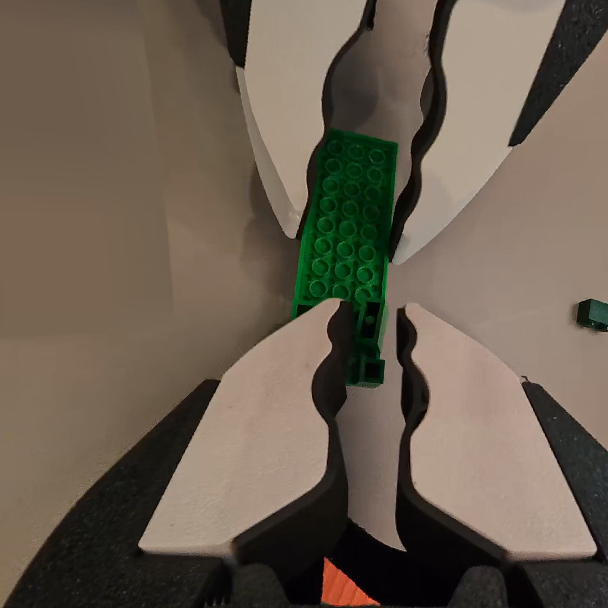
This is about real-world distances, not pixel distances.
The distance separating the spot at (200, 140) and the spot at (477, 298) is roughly 128 millimeters.
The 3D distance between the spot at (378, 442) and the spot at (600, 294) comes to 128 millimeters.
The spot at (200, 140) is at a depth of 184 millimeters.
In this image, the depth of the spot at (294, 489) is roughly 70 millimeters.
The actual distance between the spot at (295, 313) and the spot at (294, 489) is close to 85 millimeters.
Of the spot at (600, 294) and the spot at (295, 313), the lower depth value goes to the spot at (295, 313).
